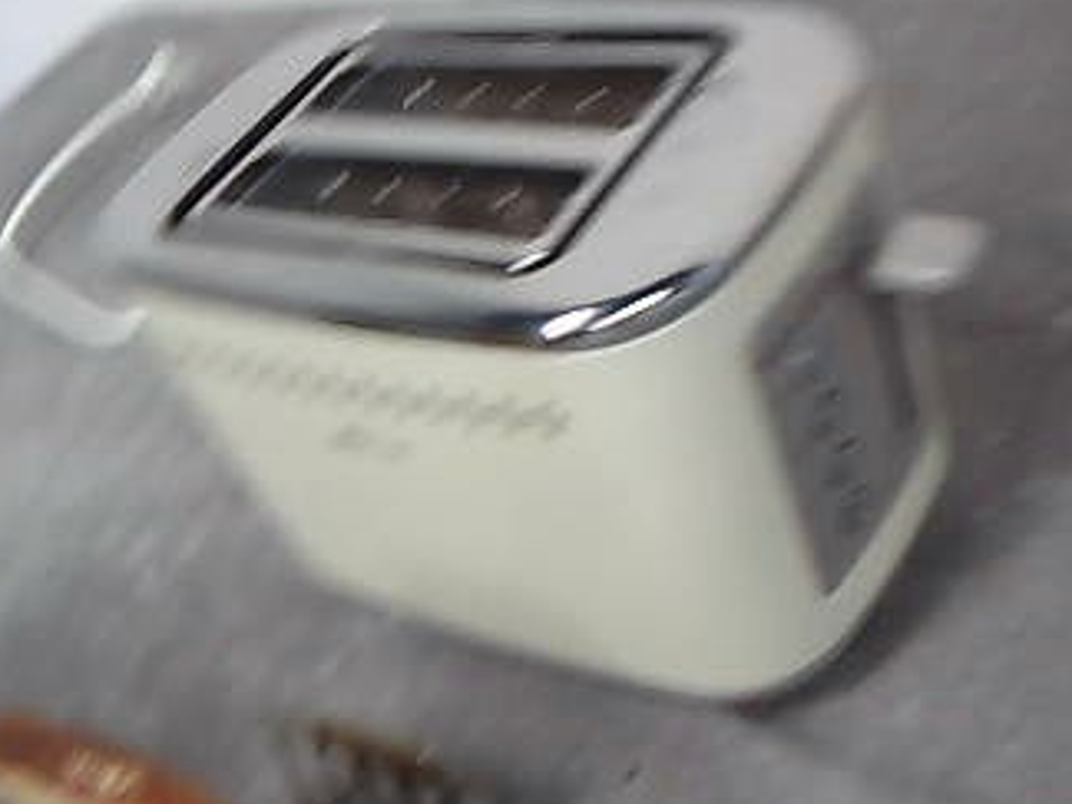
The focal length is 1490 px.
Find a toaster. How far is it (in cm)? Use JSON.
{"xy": [531, 296], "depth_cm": 38.9}
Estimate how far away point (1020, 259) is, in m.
0.614
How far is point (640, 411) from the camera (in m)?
0.396
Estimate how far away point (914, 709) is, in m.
0.484
